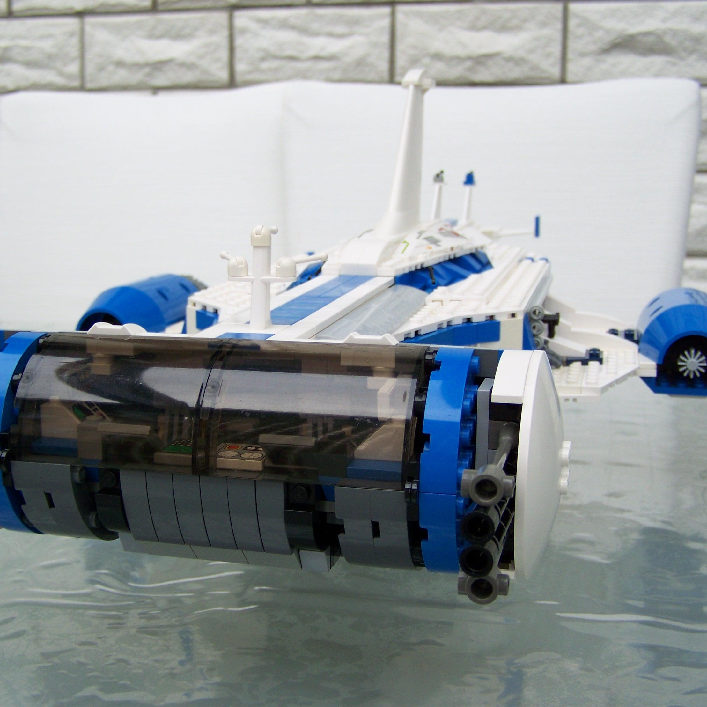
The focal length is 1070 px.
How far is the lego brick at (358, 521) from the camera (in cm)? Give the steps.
Edge pixels: (351, 487), (358, 564)
Real span ~ 2.1 cm
Apparent span = sqrt((358 - 351)**2 + (564 - 487)**2) = 77 px
Distance = focal length * real span / apparent span = 1070 * 2.1 / 77 = 29.2 cm
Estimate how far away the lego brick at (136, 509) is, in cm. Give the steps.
Edge pixels: (132, 470), (144, 540)
Real span ~ 2.0 cm
Apparent span = sqrt((144 - 132)**2 + (540 - 470)**2) = 71 px
Distance = focal length * real span / apparent span = 1070 * 2.0 / 71 = 30.1 cm
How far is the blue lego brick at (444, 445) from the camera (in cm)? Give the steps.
Edge pixels: (455, 347), (437, 571)
Real span ~ 6.1 cm
Apparent span = sqrt((455 - 437)**2 + (571 - 347)**2) = 225 px
Distance = focal length * real span / apparent span = 1070 * 6.1 / 225 = 29.0 cm
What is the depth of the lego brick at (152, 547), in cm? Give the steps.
Edge pixels: (120, 540), (194, 553)
Real span ~ 2.2 cm
Apparent span = sqrt((194 - 120)**2 + (553 - 540)**2) = 75 px
Distance = focal length * real span / apparent span = 1070 * 2.2 / 75 = 31.4 cm
